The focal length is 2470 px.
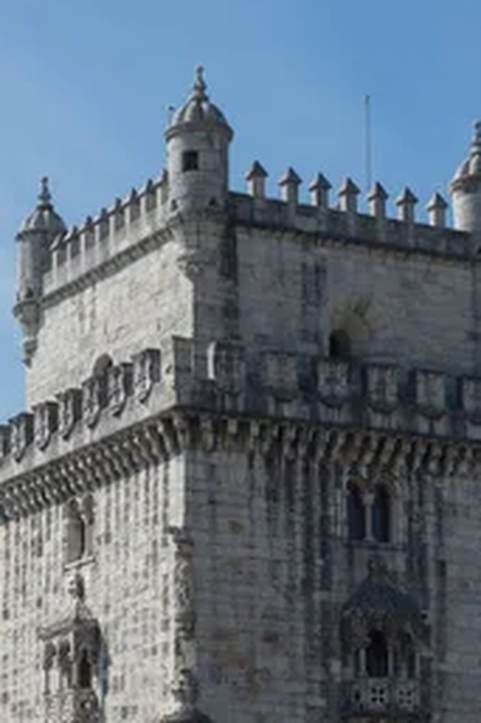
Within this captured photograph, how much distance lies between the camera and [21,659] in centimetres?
5552

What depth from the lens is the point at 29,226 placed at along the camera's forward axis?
59.1 metres

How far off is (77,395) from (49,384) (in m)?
3.75

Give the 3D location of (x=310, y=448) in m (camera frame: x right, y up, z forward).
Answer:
(1.46, -1.81, 51.36)

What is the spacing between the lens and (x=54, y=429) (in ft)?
180

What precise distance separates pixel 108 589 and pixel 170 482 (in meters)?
3.37

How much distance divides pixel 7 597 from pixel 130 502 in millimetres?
6445

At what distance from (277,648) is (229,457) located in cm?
402

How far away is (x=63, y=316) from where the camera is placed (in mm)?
57167

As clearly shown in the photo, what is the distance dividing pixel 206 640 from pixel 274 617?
1.67 metres

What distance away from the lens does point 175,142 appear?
52.7m

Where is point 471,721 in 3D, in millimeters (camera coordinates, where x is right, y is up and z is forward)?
(4865, -7577, 51914)

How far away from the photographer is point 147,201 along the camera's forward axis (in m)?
53.7

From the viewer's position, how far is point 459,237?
55.4 meters

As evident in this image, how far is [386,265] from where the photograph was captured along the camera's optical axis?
54.2 m

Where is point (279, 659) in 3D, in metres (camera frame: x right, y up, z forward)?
(0.81, -6.03, 49.81)

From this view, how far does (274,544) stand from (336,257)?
6790 millimetres

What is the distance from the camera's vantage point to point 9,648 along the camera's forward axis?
5614cm
